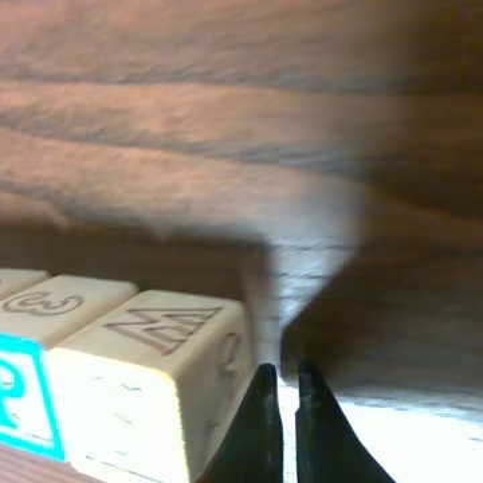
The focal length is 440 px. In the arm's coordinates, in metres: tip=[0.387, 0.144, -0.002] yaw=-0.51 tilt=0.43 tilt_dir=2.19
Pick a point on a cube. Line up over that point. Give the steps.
Cube: pixel (3, 337)
Going straight down, the gripper lands at: (286, 380)
Gap right in the image ≈ -0.051 m
Gap up in the image ≈ 0.015 m
Image right, in the arm's axes = (cos(yaw), sin(yaw)) = (cos(-0.51), sin(-0.51)) = (0.873, -0.488)
Image up, in the arm's axes = (-sin(yaw), cos(yaw)) = (0.488, 0.873)
Move = gap right × image right + gap up × image up = -0.051 × (0.873, -0.488) + 0.015 × (0.488, 0.873) = (-0.037, 0.038) m
New position = tip + move = (0.387, 0.144) + (-0.037, 0.038) = (0.350, 0.182) m
Length of the move = √((-0.037)² + 0.038²) = 0.053 m
Already lined up (within 0.02 m)? 0.053 ≥ 0.02, so no
